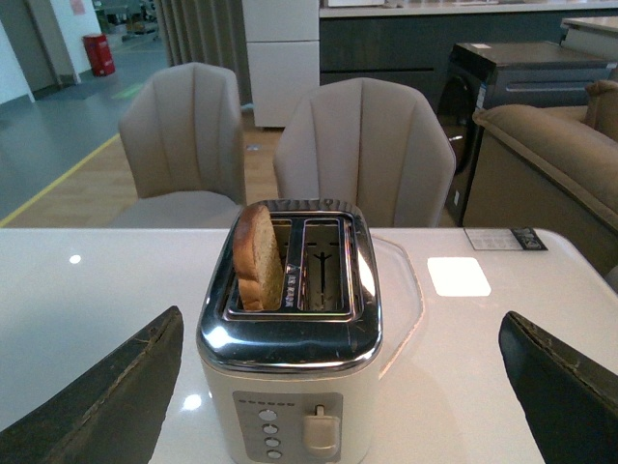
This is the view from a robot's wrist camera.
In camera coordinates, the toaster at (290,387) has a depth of 27.5cm.
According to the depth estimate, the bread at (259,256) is 33.9cm from the camera.
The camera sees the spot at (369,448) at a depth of 40.4cm.
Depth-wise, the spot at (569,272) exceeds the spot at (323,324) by 35.0cm.
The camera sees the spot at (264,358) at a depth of 27.4cm.
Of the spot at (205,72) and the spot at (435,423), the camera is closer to the spot at (435,423).
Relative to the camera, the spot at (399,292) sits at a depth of 60.4cm.
